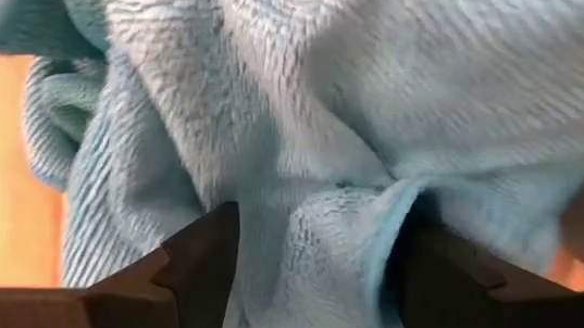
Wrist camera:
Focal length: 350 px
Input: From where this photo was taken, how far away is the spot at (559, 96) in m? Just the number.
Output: 0.075
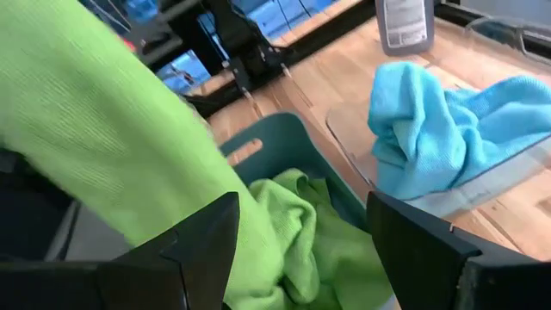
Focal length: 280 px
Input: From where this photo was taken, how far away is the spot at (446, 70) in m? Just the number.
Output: 0.467
